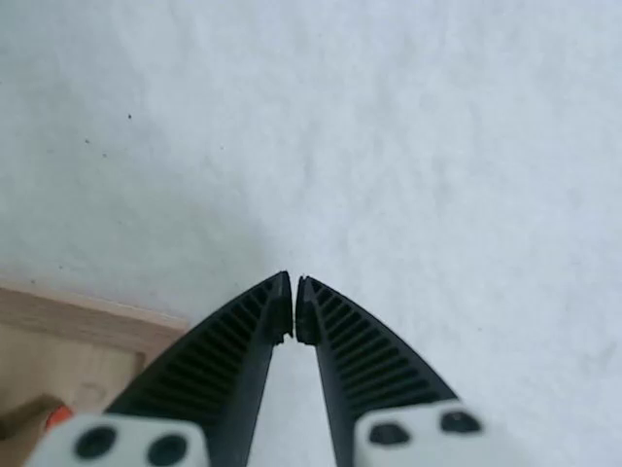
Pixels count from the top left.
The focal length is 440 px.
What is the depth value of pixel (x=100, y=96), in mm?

131 mm.

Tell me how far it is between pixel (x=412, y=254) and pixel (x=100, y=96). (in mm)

107 mm.

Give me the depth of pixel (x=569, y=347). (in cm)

15.2 cm.

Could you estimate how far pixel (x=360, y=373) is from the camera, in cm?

9.2 cm.

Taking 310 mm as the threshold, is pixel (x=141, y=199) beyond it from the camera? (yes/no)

No.

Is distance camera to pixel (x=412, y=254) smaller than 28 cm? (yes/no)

Yes.

